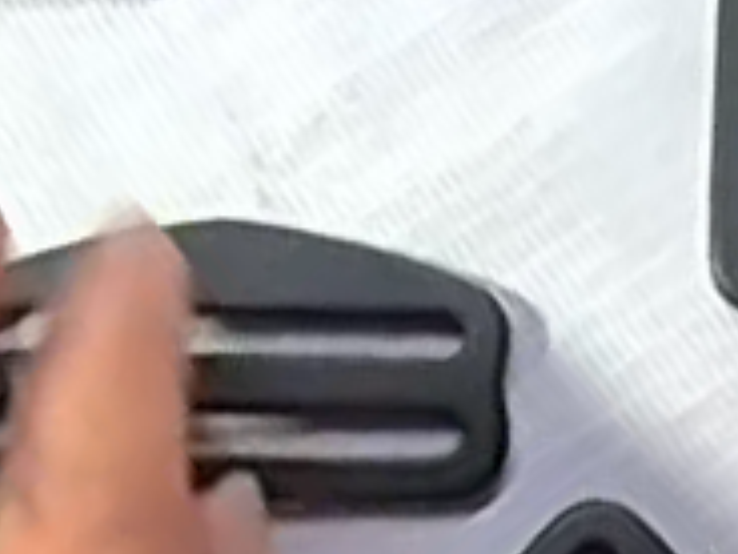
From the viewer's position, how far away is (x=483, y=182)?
24.4 centimetres

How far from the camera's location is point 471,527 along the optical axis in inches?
9.27

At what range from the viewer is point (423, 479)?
237 millimetres

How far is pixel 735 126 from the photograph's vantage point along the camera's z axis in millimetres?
242

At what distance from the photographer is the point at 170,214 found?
0.805 feet

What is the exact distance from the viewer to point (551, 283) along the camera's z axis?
0.240m

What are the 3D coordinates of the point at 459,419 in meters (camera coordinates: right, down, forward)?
(0.009, 0.015, 0.237)

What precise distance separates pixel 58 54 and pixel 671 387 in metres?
0.075

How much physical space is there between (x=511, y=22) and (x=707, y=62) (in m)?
0.022

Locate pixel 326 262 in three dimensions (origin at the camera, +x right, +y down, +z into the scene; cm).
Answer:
(-0.4, -0.2, 24.2)

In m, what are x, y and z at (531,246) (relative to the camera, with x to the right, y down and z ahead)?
(0.017, -0.003, 0.241)

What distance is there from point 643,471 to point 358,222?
0.132ft

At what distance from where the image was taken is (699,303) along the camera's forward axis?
0.238 m

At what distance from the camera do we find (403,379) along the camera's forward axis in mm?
238

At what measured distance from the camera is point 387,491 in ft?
0.777
